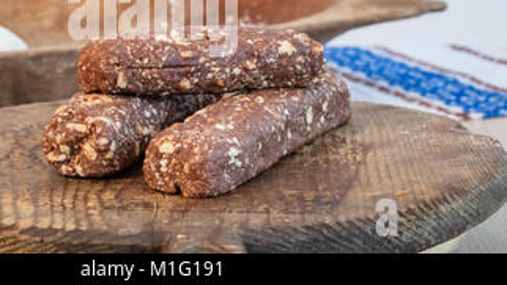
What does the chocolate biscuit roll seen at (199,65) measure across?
Roughly 0.042 meters.
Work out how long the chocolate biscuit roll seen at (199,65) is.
Roughly 0.190 meters.
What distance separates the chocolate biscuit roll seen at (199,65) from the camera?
Roughly 1.150 meters.
